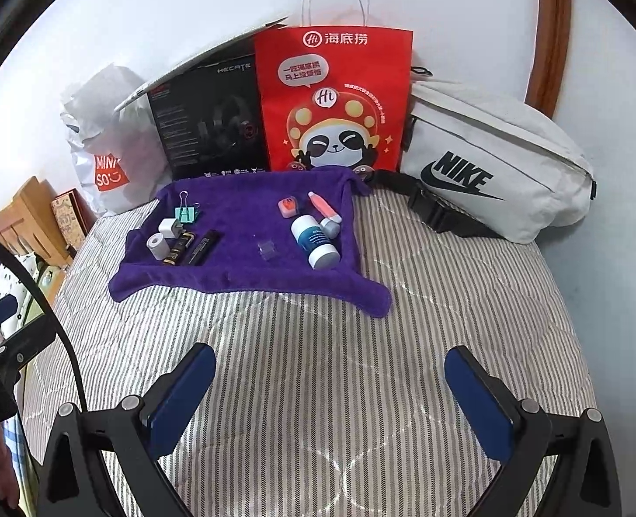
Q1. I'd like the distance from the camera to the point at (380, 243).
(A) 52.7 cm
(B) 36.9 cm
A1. (B)

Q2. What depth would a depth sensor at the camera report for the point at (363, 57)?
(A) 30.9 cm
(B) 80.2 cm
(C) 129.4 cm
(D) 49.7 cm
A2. (A)

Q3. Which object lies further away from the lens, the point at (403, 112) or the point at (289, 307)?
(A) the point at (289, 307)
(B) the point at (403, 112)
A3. (B)

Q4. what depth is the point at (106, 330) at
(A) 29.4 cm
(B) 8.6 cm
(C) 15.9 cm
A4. (A)

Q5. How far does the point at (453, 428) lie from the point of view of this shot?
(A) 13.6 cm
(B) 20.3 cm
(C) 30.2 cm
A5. (B)

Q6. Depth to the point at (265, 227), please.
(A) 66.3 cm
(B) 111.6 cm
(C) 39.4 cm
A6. (C)

